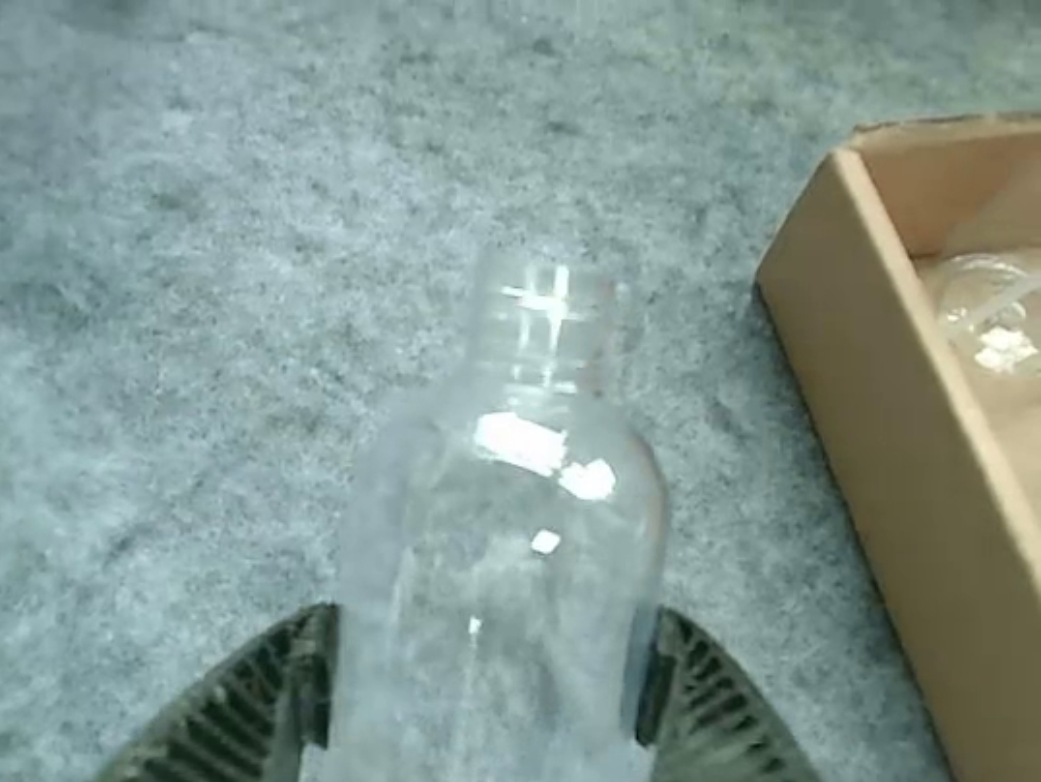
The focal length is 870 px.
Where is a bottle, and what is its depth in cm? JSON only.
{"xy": [505, 527], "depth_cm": 12.0}
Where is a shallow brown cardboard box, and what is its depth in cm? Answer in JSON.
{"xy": [931, 440], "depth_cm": 15.3}
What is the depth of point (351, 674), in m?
0.122
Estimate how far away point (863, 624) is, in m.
0.175
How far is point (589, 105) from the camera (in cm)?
22.3
